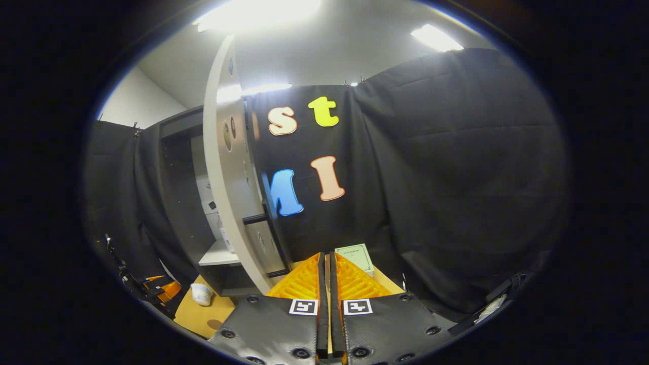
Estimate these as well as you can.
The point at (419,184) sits 81.4 centimetres from the camera.
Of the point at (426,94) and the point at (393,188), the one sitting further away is the point at (393,188).
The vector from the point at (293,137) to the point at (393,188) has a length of 72.9 centimetres.
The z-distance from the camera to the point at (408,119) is 78.1 centimetres.
